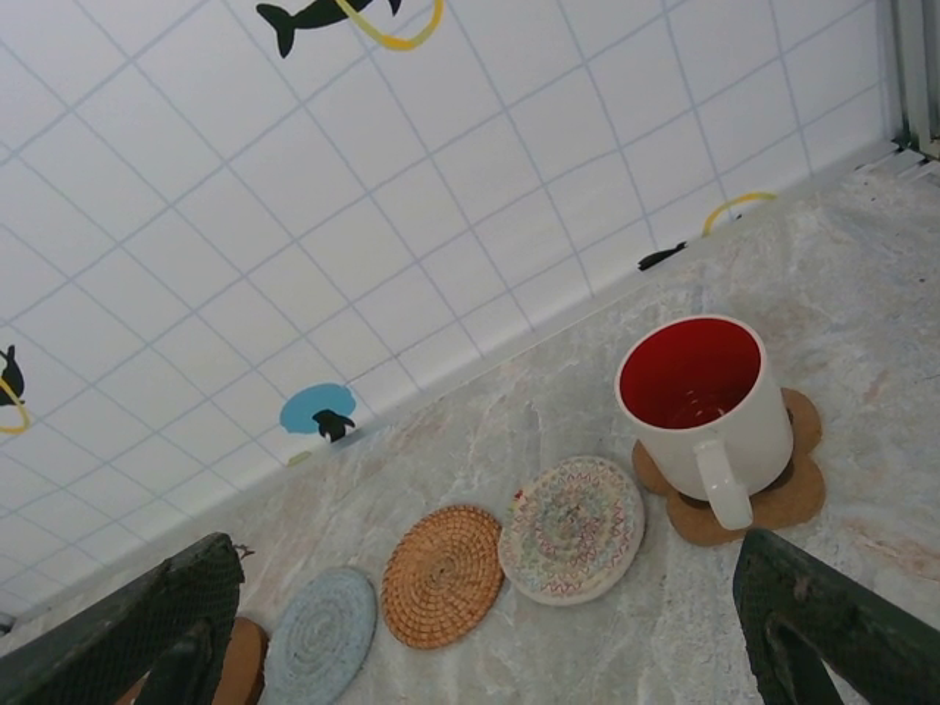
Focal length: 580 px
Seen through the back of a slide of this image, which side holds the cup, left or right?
left
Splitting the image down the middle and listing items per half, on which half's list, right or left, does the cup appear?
right
